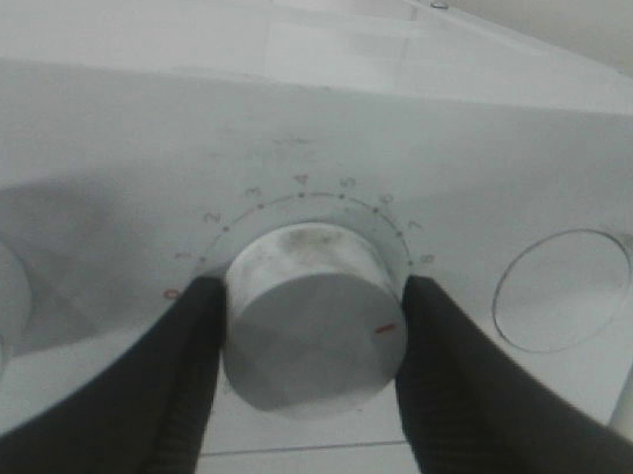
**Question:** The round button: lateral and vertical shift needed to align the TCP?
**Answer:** right: 5.8 cm, up: 0.1 cm

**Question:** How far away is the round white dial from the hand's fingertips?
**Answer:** around 1.6 cm

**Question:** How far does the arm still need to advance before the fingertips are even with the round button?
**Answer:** around 1.2 cm

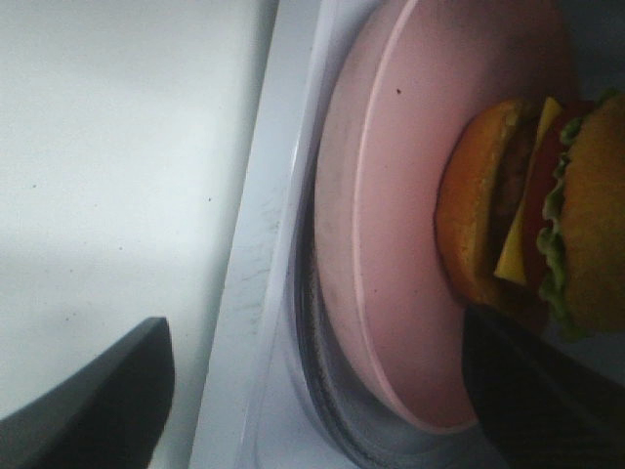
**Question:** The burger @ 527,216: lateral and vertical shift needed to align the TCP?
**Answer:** right: 8.8 cm, up: 0.2 cm

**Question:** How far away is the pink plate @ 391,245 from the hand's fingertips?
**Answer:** around 10.1 cm

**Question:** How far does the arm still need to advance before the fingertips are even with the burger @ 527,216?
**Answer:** around 8.1 cm

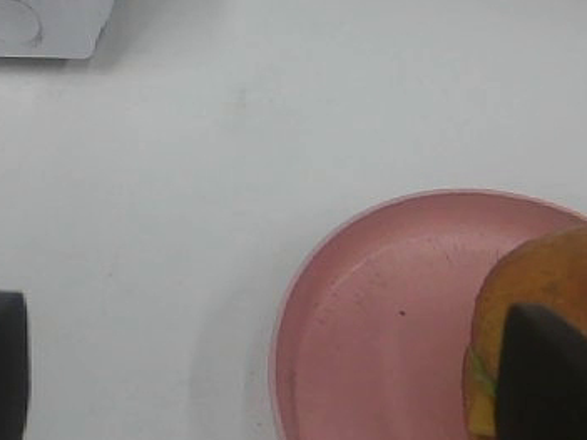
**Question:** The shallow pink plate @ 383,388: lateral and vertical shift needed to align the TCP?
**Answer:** right: 5.2 cm, down: 15.9 cm

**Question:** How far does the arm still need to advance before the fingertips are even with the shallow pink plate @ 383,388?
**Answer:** around 19.9 cm

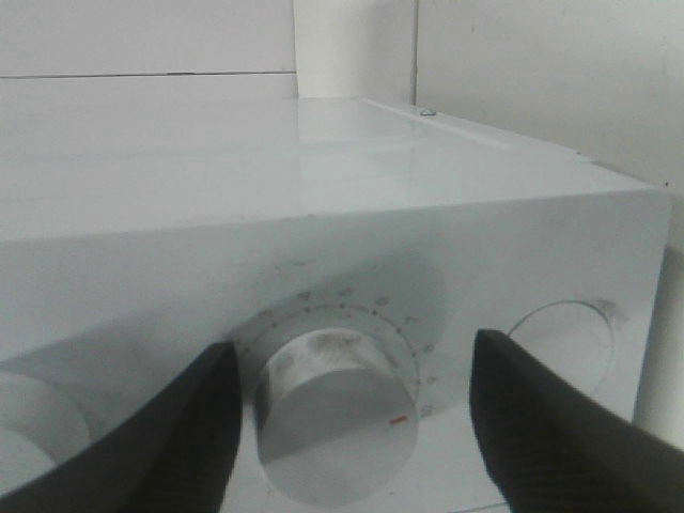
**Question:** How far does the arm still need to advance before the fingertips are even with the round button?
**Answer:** around 1.7 cm

